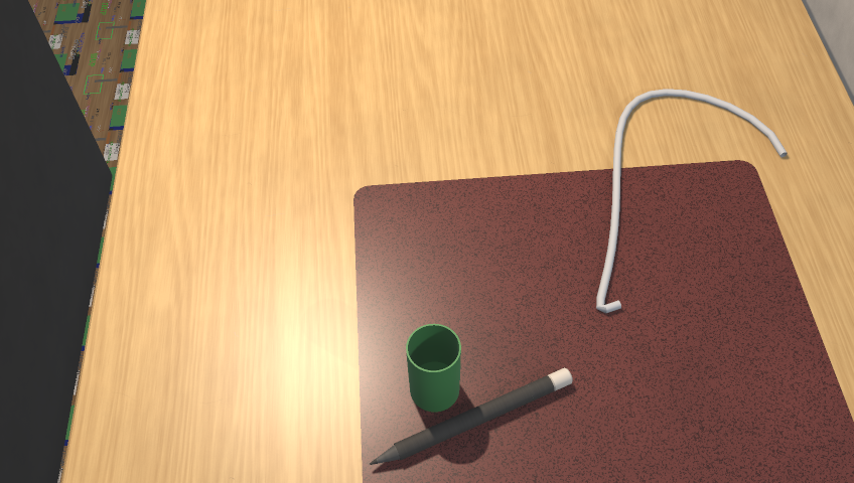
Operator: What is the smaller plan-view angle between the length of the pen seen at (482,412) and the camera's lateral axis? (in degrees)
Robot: 25
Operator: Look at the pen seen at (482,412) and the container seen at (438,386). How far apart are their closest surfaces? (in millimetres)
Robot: 9
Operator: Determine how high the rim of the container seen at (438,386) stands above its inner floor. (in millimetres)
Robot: 45
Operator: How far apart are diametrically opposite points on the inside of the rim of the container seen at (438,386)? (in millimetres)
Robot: 30
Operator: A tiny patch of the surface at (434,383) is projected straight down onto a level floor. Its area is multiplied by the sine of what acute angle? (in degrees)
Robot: 0
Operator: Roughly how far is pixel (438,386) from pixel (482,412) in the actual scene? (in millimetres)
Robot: 36
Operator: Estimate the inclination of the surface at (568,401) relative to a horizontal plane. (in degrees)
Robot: 0
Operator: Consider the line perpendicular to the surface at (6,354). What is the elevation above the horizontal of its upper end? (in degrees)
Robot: 0
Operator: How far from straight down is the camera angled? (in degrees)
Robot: 36
